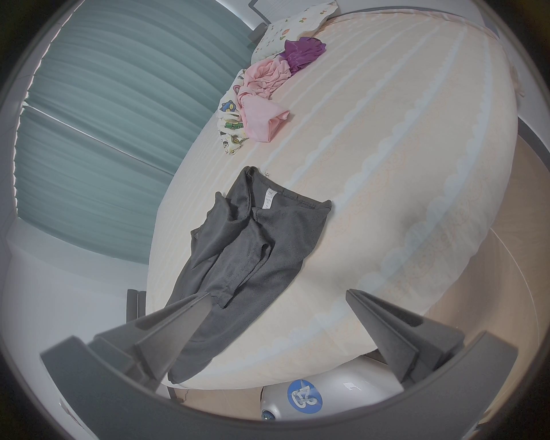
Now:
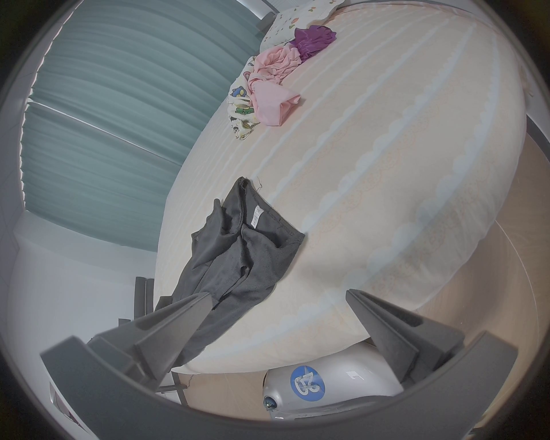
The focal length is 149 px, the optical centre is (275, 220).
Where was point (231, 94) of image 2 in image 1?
[221, 109]
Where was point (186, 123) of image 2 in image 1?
[177, 134]
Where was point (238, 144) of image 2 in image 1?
[229, 158]
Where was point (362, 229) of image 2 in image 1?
[351, 253]
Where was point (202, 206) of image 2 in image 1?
[193, 221]
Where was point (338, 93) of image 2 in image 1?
[327, 108]
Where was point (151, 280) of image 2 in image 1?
[143, 292]
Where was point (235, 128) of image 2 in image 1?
[225, 143]
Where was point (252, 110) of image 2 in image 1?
[241, 125]
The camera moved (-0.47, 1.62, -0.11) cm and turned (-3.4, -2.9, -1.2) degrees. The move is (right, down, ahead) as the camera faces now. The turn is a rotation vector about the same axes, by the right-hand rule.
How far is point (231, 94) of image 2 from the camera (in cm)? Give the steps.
Match in image 1: (221, 109)
Lens distortion: too large to triangulate
Depth by eye ≈ 29.8 cm
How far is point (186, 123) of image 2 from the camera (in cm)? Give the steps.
Match in image 1: (177, 134)
Lens distortion: too large to triangulate
Depth by eye ≈ 118.7 cm
